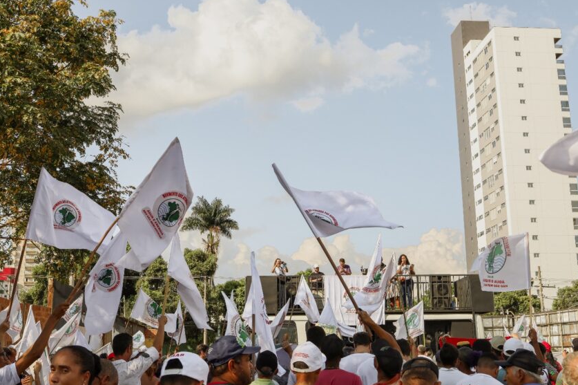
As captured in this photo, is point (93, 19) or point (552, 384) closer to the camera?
point (552, 384)

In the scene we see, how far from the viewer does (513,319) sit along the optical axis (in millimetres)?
37634

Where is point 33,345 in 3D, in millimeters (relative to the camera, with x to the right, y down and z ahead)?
(-1707, 1024, 4661)

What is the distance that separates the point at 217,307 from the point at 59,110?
3327 centimetres

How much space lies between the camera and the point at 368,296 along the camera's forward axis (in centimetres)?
1199

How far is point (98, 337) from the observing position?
1369 centimetres

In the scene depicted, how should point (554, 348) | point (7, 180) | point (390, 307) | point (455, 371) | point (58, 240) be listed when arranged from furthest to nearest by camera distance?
point (554, 348)
point (390, 307)
point (7, 180)
point (58, 240)
point (455, 371)

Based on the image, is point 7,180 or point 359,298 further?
point 7,180

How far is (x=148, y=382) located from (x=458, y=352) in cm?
314

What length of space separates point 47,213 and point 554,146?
6.03m

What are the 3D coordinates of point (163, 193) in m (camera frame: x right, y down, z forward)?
(-1.27, 0.01, 7.07)

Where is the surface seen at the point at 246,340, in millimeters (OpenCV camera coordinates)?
(-694, 2391, 11357)

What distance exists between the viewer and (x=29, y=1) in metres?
17.7

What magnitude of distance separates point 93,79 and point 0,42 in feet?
7.51

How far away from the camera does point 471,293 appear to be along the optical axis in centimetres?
2705

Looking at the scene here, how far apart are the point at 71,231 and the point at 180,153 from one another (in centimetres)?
205

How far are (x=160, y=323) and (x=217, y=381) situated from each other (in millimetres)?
2447

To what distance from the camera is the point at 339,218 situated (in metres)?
7.66

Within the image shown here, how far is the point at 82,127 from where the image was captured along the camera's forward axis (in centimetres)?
1808

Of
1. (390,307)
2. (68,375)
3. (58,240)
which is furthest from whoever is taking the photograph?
(390,307)

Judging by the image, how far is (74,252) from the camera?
61.6 ft

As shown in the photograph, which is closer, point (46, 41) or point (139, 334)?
point (139, 334)

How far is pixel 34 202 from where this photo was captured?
809 cm
